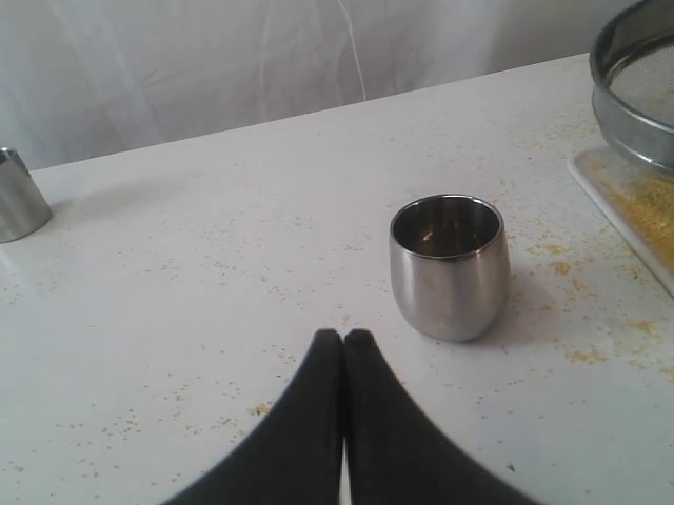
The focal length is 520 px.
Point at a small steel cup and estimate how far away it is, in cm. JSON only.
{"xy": [451, 268], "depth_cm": 28.2}
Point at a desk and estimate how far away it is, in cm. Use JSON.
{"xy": [157, 316], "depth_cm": 39.7}
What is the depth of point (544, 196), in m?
0.442
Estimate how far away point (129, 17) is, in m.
0.694
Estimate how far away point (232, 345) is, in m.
0.355
